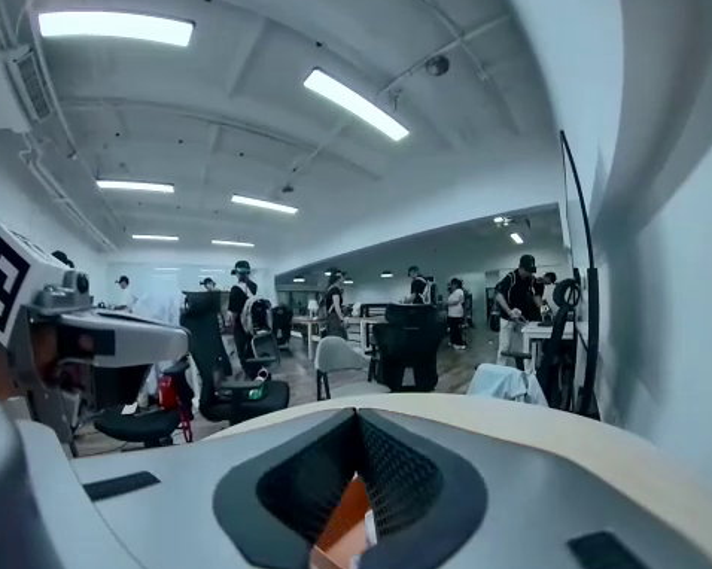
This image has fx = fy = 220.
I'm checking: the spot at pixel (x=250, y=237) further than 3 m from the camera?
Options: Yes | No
Yes
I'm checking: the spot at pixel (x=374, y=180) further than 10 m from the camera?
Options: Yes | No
No
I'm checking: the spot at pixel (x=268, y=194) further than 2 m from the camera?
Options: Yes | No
Yes
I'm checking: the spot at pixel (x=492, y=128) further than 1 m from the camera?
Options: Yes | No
Yes
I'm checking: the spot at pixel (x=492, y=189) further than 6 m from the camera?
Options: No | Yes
No
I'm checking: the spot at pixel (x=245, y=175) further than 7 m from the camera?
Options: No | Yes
No
